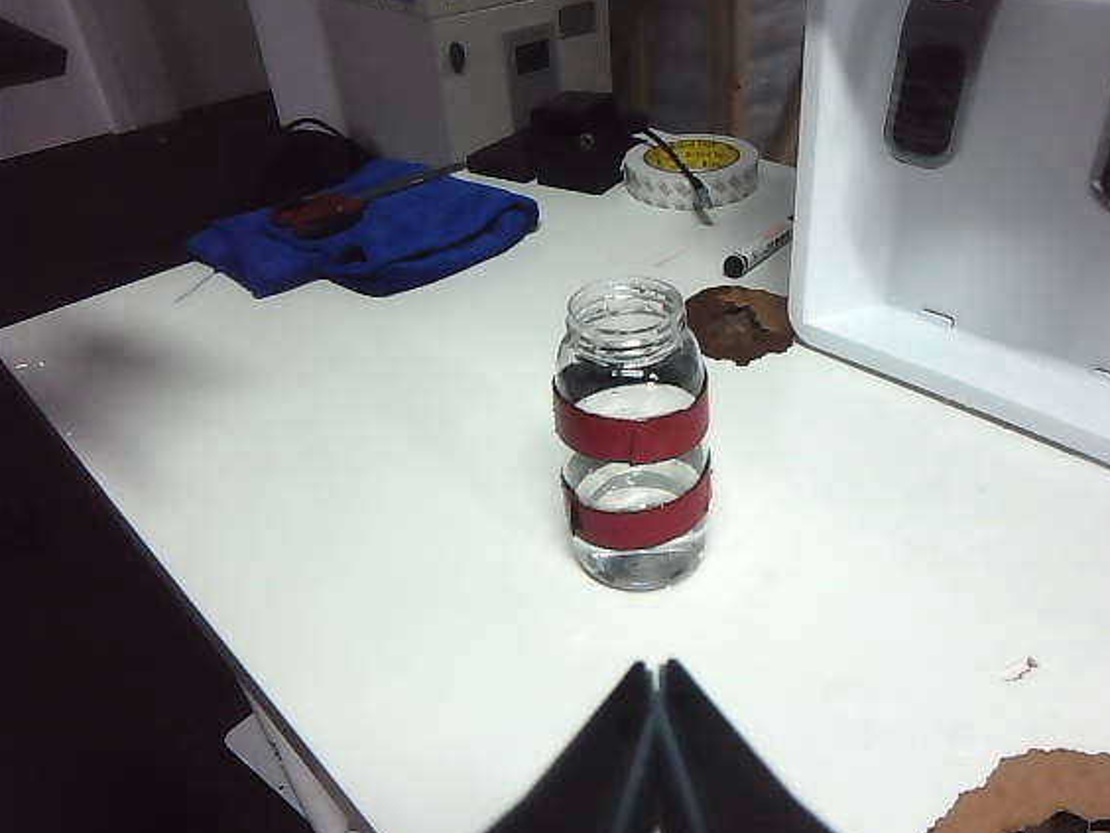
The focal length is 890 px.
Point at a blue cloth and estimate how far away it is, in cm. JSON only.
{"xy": [416, 235], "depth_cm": 65.1}
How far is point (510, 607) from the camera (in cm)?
39.4
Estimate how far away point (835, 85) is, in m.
0.467
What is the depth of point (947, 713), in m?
0.341
